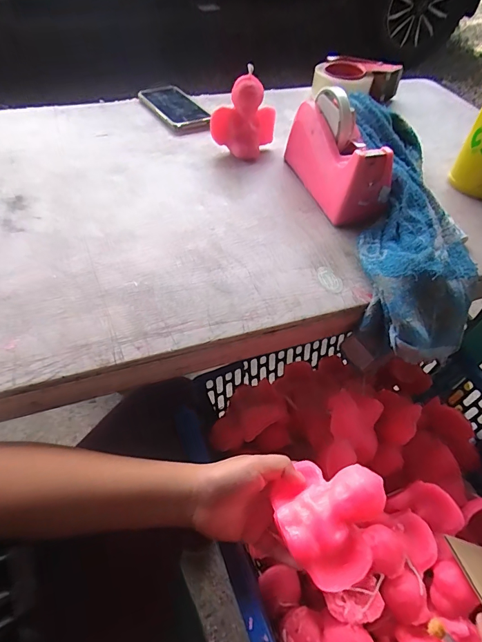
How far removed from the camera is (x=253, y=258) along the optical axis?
0.466 m

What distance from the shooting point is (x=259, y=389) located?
530 mm

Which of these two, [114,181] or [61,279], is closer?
[61,279]

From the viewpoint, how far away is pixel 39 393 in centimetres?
35.7

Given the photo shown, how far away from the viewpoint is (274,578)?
41.7 centimetres

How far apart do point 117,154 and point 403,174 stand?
16.33 inches

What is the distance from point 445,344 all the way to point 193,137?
0.501m

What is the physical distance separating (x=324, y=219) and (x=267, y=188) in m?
0.103

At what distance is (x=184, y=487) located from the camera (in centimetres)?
35.4

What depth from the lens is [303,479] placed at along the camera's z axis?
14.74 inches

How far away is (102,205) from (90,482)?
33.7cm

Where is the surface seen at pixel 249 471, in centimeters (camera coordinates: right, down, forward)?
(0.8, 13.7, 35.4)

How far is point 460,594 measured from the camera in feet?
1.293

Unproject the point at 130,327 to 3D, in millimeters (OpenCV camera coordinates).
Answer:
(-112, 7, 393)

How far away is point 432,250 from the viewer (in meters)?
0.457

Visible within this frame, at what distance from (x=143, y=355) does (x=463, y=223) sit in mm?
471

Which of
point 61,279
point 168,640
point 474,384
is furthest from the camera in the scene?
point 474,384

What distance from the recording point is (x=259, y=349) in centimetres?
42.7

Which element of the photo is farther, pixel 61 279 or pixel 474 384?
pixel 474 384

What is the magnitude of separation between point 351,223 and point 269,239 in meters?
0.117

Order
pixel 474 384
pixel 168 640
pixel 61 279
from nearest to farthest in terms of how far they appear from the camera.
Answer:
pixel 61 279 → pixel 168 640 → pixel 474 384

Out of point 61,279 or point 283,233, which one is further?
point 283,233

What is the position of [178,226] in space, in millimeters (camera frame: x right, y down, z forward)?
(-79, -119, 487)
